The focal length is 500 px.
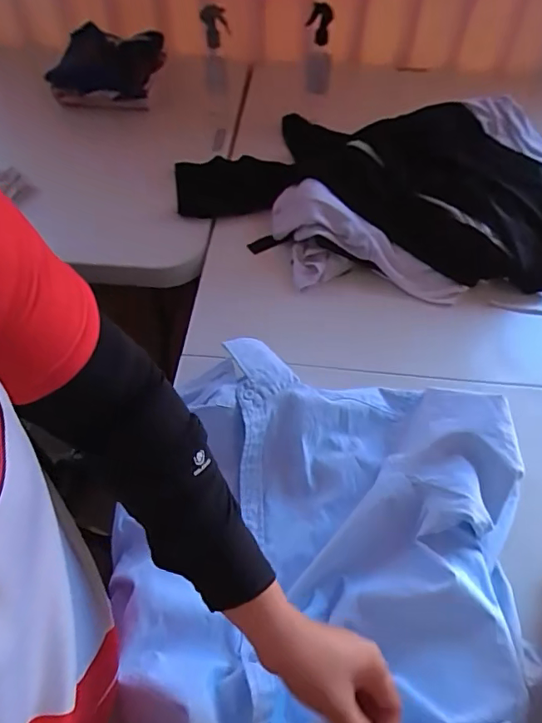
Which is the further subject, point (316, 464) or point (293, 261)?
point (293, 261)

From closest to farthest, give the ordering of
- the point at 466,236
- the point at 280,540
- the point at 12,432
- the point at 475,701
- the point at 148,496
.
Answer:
1. the point at 12,432
2. the point at 148,496
3. the point at 475,701
4. the point at 280,540
5. the point at 466,236

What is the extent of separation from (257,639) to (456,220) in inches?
25.47

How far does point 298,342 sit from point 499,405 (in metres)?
0.36

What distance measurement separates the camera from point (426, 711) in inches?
17.30

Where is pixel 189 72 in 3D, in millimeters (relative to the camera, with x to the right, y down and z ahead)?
(-187, -661, 1156)

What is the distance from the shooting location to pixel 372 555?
0.52 metres

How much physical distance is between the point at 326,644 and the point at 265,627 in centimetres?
4.7

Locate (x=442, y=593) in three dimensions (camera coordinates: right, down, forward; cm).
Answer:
(16.1, 21.8, 47.4)

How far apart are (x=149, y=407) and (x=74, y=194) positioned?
744 mm

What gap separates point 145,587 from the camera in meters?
0.49

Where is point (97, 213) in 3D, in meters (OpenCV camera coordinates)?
(-0.329, -0.281, 0.957)

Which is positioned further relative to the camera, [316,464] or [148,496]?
[316,464]

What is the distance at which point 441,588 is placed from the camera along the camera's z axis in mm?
473

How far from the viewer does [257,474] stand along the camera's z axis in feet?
1.94

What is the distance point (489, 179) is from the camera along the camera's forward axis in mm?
811

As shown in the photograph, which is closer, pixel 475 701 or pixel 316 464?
pixel 475 701

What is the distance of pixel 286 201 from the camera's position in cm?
82.3

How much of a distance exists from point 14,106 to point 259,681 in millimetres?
1089

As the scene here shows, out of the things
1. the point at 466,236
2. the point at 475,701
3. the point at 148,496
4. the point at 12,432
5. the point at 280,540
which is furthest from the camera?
the point at 466,236

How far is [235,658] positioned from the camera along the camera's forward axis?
48.6 cm

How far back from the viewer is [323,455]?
0.60 meters

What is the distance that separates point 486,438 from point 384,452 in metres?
0.12
